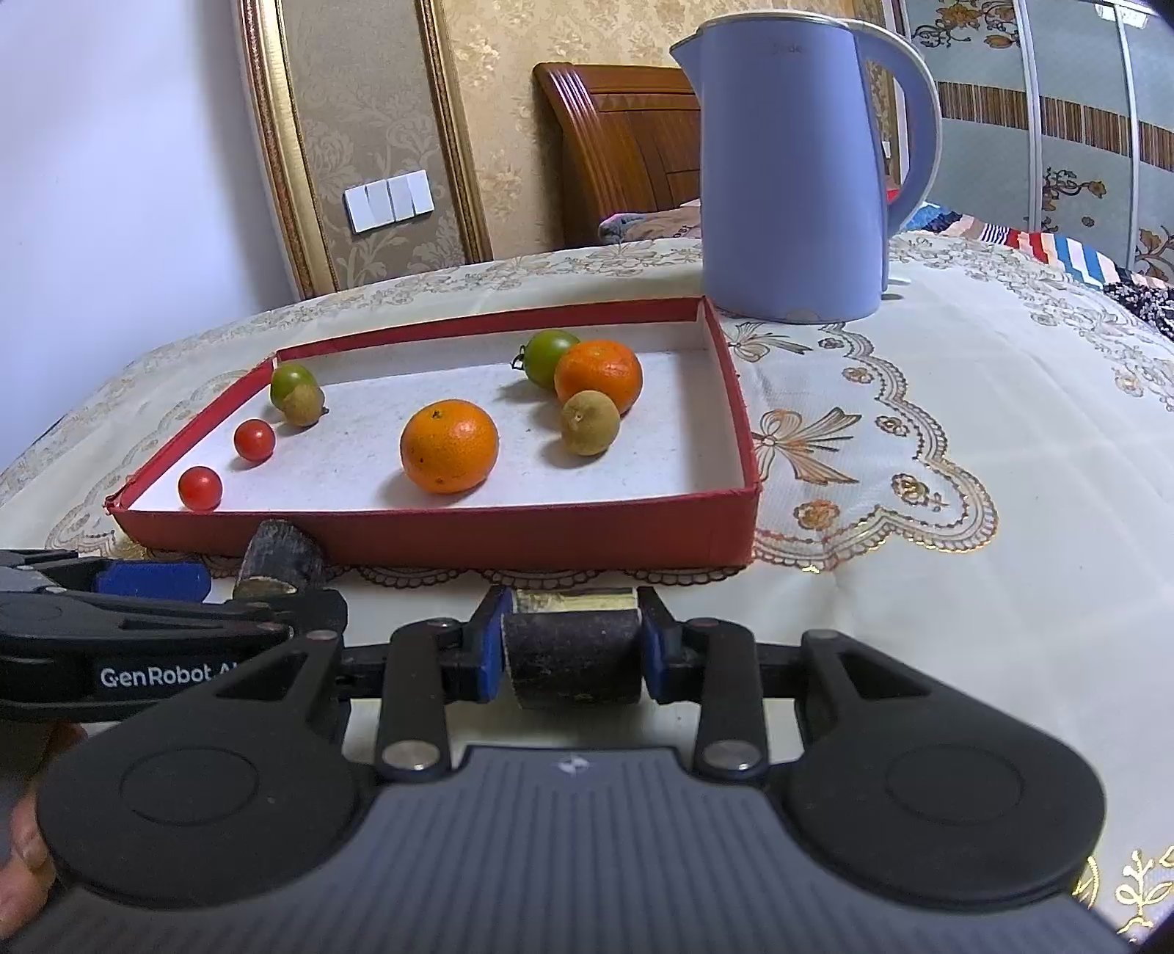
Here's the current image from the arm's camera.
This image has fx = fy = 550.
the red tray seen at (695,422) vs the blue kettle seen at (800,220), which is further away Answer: The blue kettle
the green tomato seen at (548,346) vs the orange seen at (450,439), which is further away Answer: The green tomato
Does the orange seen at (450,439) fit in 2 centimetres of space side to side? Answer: No
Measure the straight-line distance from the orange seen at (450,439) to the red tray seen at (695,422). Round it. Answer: Approx. 5 inches
